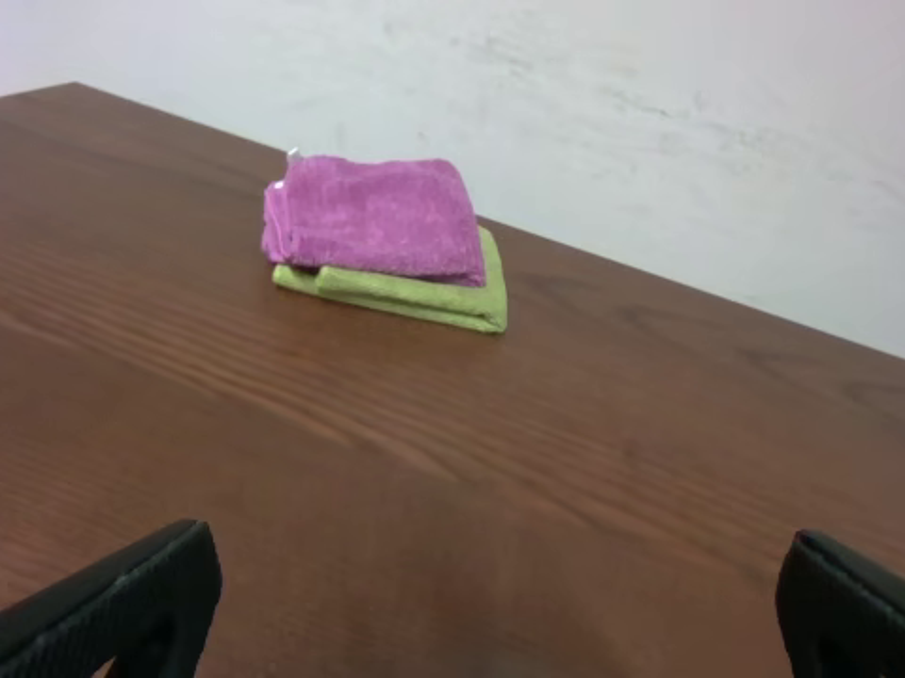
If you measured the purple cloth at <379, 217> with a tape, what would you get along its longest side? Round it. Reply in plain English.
The longest side of the purple cloth at <379, 217> is approximately 16 cm.
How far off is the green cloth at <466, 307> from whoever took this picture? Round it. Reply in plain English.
From the lens, the green cloth at <466, 307> is about 44 cm away.
